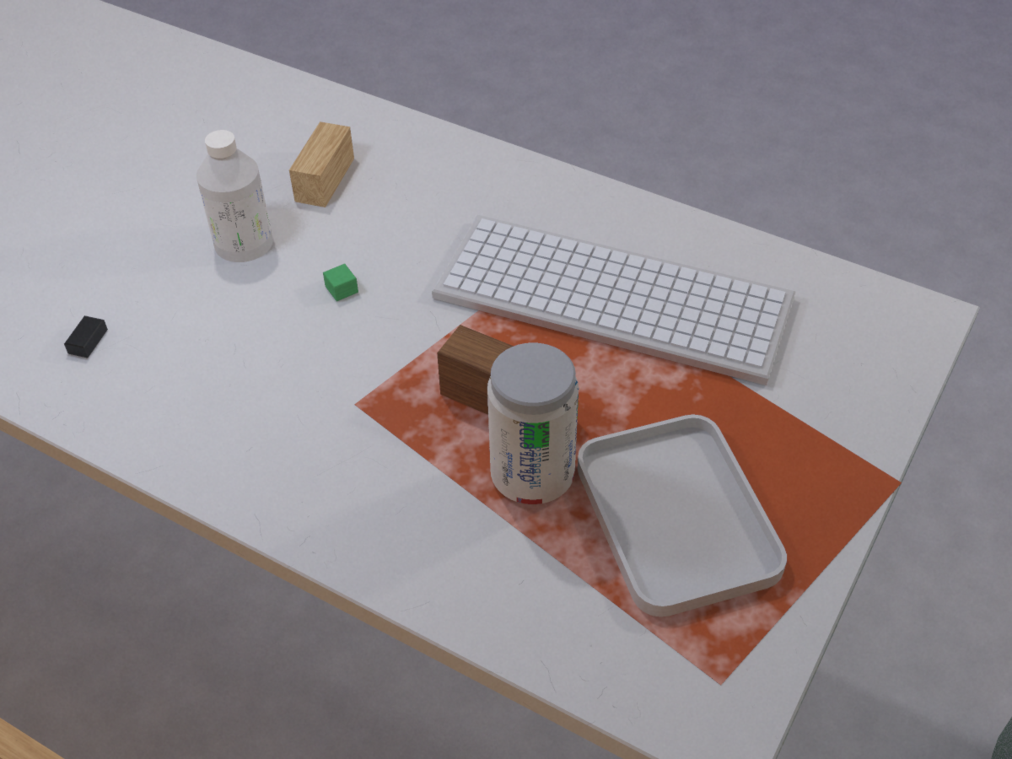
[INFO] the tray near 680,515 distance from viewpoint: 110 cm
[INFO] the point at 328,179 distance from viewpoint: 138 cm
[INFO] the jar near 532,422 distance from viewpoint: 102 cm
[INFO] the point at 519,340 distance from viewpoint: 125 cm
